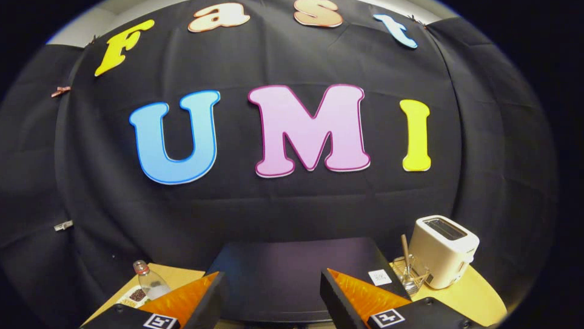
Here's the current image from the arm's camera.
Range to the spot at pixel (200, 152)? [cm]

54.8 centimeters.

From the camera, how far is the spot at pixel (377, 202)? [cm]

60.9 centimeters.

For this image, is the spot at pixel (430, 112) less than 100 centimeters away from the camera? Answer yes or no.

Yes.

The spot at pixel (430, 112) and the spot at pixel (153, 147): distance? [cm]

104.4 centimeters.

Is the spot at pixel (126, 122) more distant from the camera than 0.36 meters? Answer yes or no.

Yes.

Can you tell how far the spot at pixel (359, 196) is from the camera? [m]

0.601 meters.

